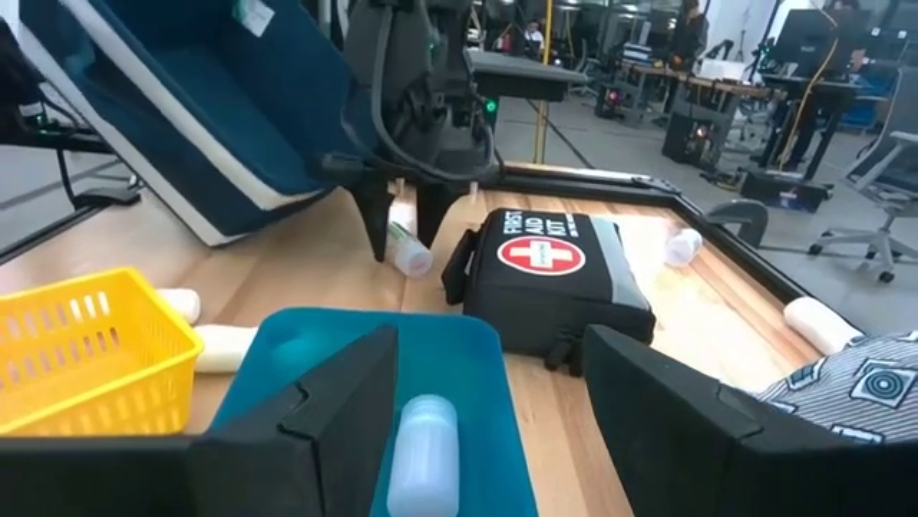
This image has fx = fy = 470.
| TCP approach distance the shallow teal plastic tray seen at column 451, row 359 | 5.6 inches |
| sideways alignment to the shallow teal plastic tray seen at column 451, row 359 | left by 0.5 inches |
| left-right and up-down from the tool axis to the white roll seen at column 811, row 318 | right by 12.0 inches / down by 5.3 inches |
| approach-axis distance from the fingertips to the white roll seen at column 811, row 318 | 10.6 inches |
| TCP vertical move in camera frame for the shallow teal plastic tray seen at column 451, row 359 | down |
